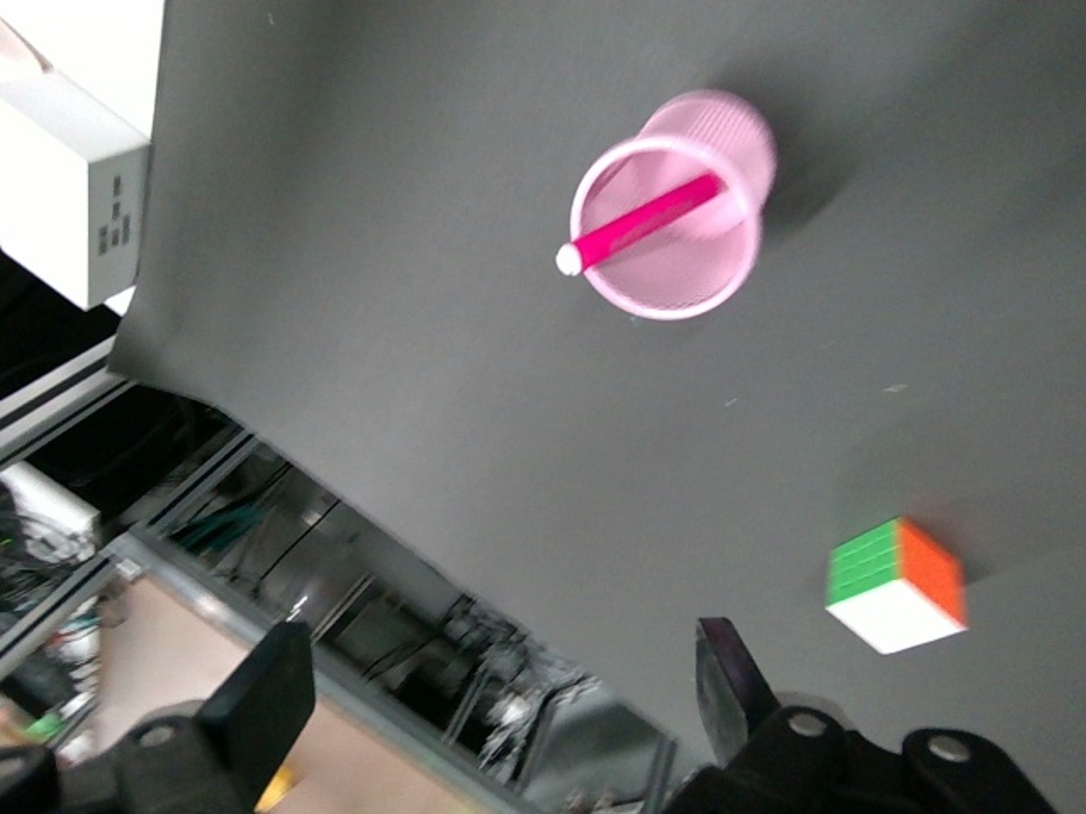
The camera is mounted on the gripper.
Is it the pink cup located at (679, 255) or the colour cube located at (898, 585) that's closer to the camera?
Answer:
The pink cup is closest.
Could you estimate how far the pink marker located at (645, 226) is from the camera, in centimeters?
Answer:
Approximately 31.8 cm.
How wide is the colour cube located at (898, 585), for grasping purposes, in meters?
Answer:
The colour cube located at (898, 585): about 0.107 m.
